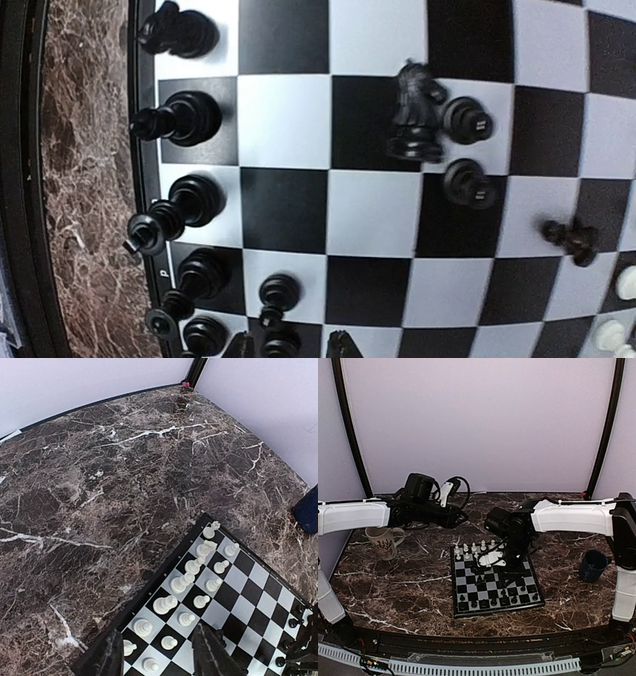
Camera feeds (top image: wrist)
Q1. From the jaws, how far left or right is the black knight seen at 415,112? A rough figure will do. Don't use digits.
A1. Right: four centimetres.

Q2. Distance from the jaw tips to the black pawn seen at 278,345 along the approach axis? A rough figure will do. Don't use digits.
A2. Three centimetres.

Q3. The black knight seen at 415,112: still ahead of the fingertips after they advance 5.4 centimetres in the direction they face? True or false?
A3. False.

